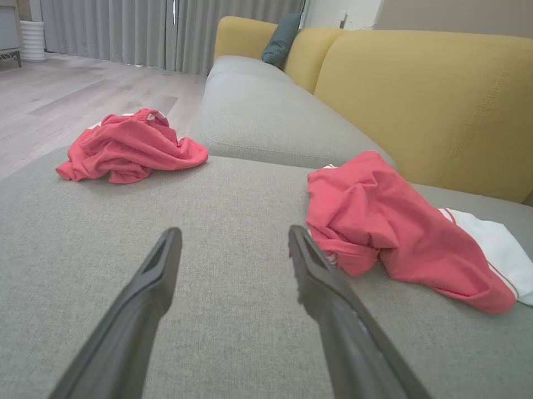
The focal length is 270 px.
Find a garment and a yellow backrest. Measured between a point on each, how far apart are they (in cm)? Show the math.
Garment: pixel (372, 219), depth ≈ 24.6 cm
Yellow backrest: pixel (468, 101), depth ≈ 58.6 cm
Gap across the image ≈ 47.6 cm
Depth gap = 58.6 - 24.6 = 34.0 cm
Distance = √(gap across the image² + depth gap²) = √(47.6² + 34.0²) = 58.5 cm
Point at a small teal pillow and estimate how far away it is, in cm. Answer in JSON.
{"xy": [276, 51], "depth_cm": 219.6}
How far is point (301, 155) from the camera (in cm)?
65.9
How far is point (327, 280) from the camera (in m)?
0.076
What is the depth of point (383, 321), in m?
0.225
